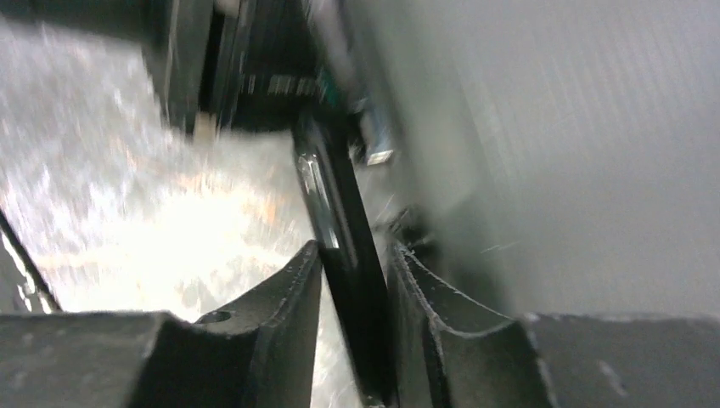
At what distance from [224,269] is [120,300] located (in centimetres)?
6.5

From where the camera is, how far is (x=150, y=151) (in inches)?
8.93

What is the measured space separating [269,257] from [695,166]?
0.656ft

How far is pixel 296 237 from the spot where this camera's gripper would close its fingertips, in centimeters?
8.1

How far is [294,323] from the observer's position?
0.235ft

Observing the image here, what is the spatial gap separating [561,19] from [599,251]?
0.08 metres

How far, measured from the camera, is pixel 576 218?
12.5 centimetres

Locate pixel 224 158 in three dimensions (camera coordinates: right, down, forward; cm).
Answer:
(-8.3, -2.9, 22.6)

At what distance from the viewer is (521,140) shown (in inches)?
4.99

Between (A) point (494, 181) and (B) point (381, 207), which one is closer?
(A) point (494, 181)

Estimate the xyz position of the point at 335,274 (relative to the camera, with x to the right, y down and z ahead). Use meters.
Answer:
(-0.009, 0.027, 0.145)

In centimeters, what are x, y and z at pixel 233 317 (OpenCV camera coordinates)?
(-2.5, 2.2, 7.2)

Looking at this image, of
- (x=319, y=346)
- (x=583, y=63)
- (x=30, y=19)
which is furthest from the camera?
(x=319, y=346)

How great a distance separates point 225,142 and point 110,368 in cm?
21.3

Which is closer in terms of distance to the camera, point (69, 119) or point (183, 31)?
point (183, 31)

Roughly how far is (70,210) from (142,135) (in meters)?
0.06

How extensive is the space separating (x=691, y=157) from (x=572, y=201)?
44mm

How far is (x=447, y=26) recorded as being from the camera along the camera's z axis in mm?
128

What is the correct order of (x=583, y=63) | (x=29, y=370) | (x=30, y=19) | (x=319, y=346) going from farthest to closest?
(x=319, y=346) > (x=583, y=63) > (x=30, y=19) > (x=29, y=370)

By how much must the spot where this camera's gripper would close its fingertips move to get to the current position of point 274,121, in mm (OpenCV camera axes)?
(-36, -55, 17)

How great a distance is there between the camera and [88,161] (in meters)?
0.23

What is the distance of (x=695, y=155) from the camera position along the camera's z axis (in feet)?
0.41

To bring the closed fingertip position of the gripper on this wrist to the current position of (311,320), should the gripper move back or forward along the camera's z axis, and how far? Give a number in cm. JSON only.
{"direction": "back", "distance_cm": 5.5}

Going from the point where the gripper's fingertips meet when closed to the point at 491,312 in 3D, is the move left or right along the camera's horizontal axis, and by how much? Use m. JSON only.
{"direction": "right", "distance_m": 0.029}

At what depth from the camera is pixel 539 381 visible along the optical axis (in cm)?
3.0

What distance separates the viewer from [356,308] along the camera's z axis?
0.14 meters

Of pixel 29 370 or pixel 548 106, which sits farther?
pixel 548 106
